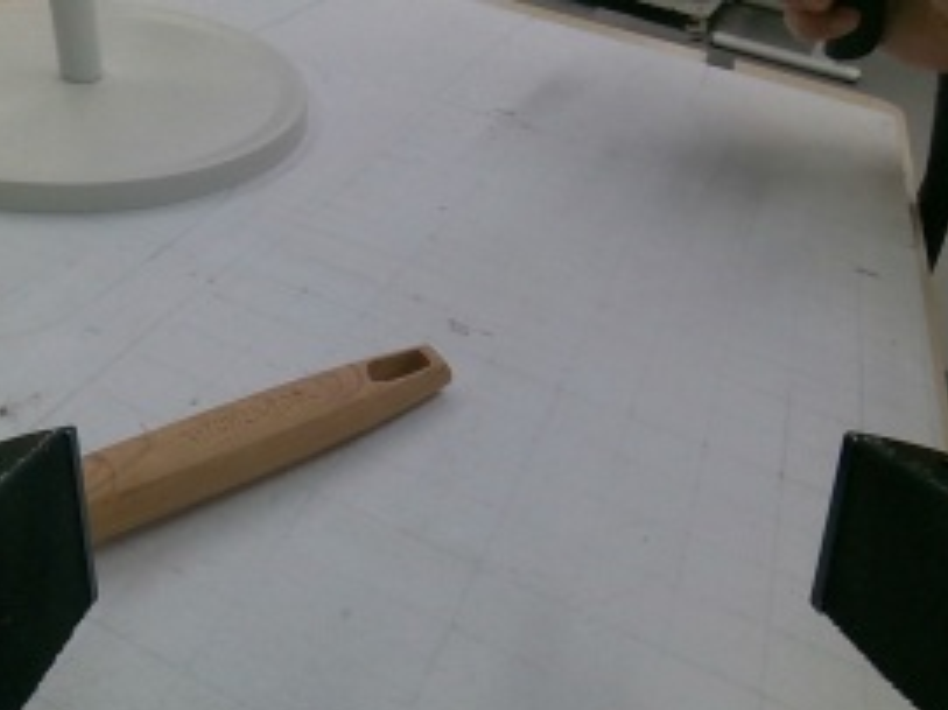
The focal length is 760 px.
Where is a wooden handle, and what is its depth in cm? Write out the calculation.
Position in the image: (162, 470)
Edges: (248, 400), (277, 471)
Span in pixels = √((277 − 248)² + (471 − 400)²) = 77 px
True span ≈ 2.0 cm
Distance from the camera = focal length × true span / span in pixels = 760 × 2.0 / 77 = 19.7 cm
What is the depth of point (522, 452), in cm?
22.4
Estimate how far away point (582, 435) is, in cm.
23.3
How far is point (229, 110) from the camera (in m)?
0.35
